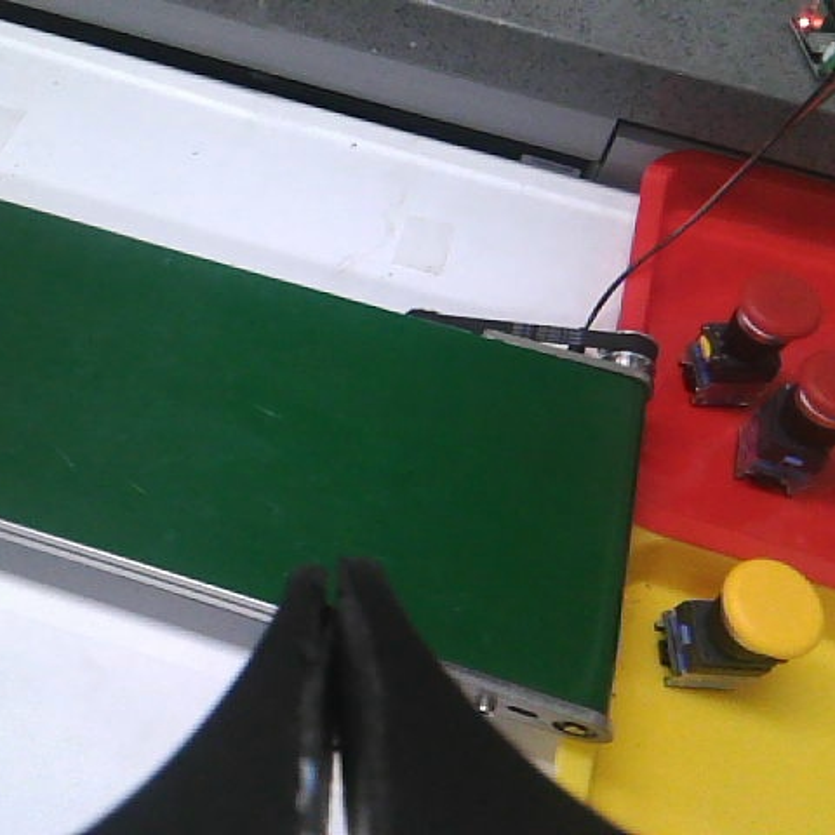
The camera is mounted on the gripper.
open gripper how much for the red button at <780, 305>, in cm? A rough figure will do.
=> Around 3 cm.
